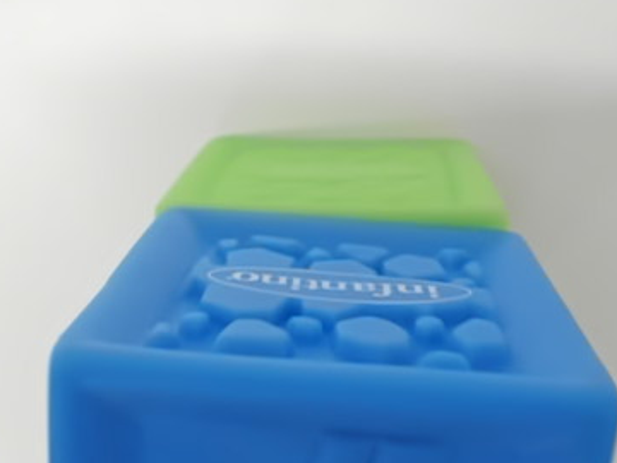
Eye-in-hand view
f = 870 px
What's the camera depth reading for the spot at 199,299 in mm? 99mm from the camera.
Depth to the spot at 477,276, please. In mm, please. Depth: 113mm.
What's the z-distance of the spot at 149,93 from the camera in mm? 173mm.
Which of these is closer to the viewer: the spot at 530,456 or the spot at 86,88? The spot at 530,456 is nearer the lens.
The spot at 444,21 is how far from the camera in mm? The depth is 166mm.
